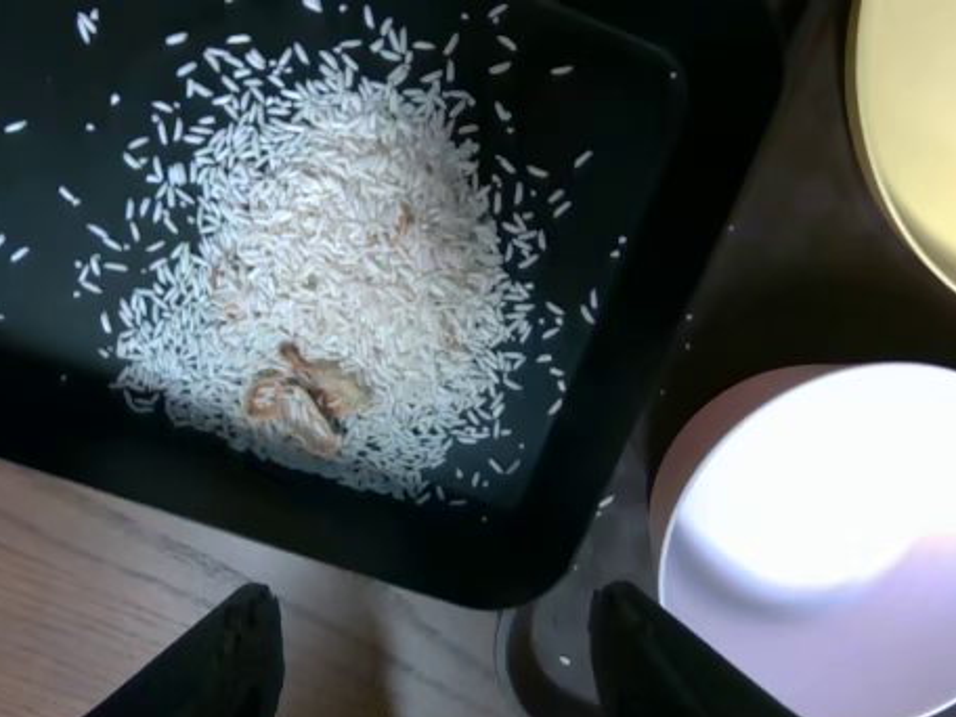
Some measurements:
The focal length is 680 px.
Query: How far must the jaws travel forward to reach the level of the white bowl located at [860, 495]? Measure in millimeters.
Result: 128 millimeters
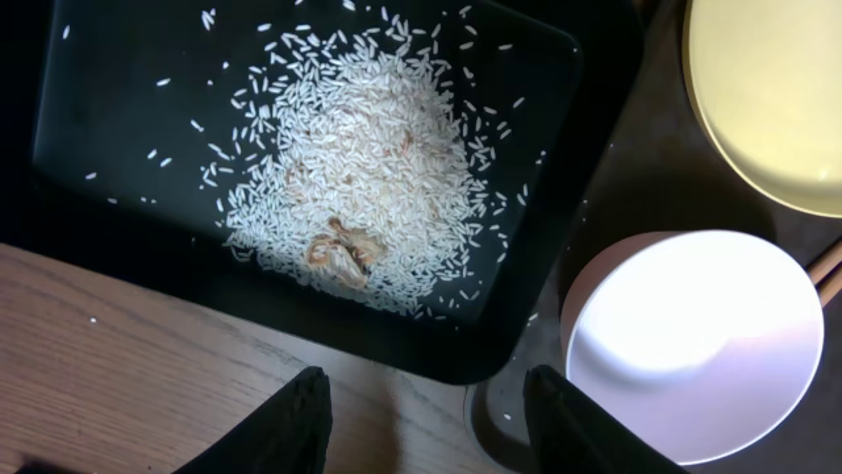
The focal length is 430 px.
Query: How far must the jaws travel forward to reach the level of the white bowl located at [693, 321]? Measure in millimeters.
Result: 127 millimeters
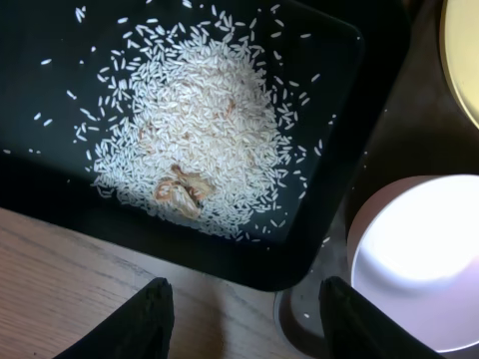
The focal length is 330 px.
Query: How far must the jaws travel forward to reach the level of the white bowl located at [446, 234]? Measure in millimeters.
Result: 129 millimeters
